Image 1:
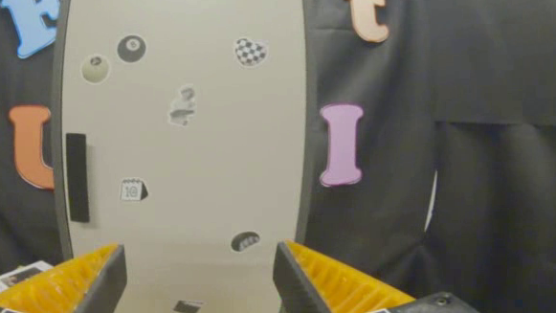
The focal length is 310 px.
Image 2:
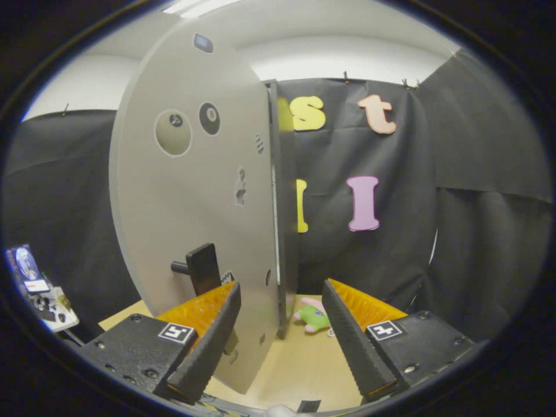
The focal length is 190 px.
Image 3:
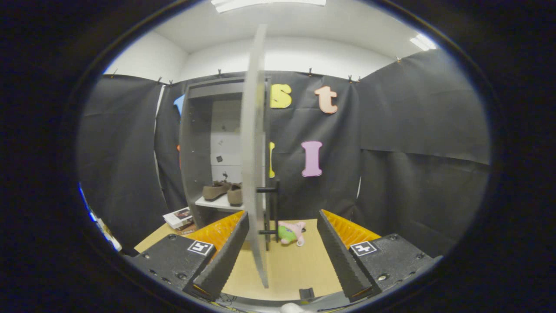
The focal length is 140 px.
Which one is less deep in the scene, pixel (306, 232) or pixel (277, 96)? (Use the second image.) I'd say pixel (277, 96).
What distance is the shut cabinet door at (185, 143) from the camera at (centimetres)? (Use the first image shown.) Looks like 43.8 centimetres.
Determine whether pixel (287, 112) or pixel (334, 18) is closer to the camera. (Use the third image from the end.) Pixel (287, 112) is closer to the camera.
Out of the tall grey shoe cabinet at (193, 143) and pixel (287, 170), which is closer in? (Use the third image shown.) The tall grey shoe cabinet at (193, 143) is closest.
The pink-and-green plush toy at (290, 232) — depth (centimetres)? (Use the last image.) 76.3 centimetres.
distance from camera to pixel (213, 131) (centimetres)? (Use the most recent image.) I'd say 79.1 centimetres.
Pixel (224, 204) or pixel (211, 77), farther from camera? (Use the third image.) My answer is pixel (211, 77).
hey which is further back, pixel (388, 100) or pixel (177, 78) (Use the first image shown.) That's pixel (388, 100).
